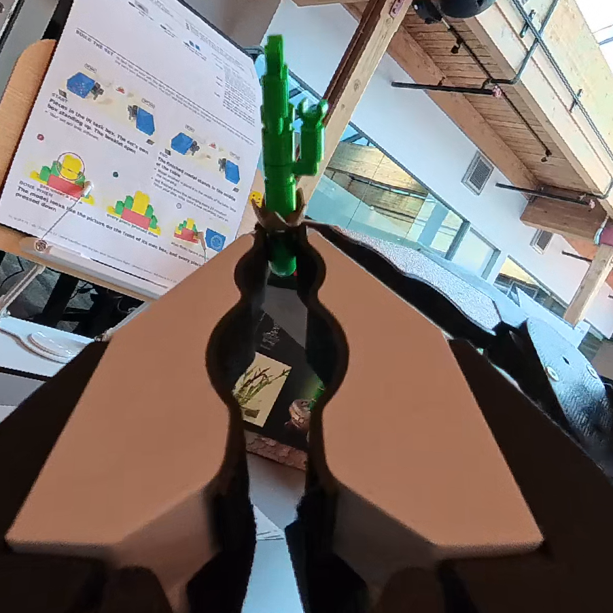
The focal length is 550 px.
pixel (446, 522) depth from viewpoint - 6.8 cm
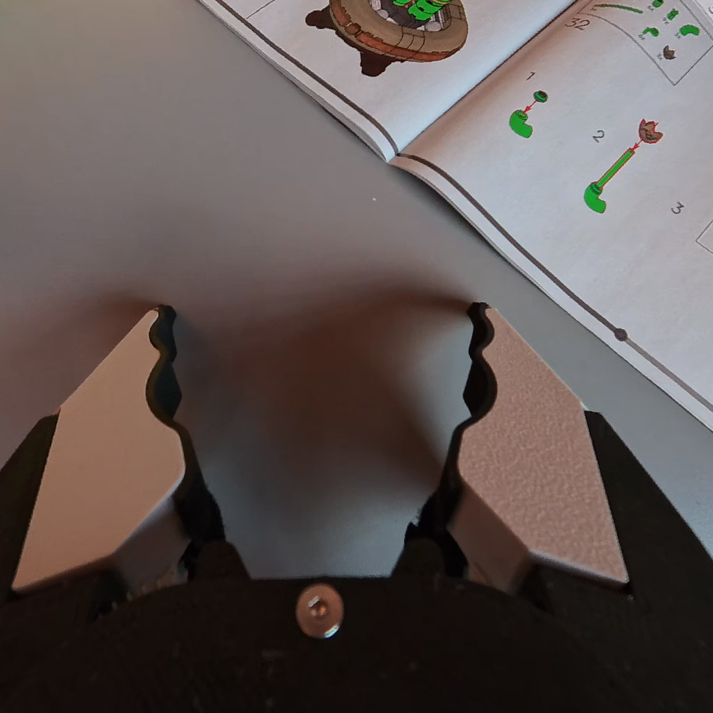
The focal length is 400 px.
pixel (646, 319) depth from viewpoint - 15.8 cm
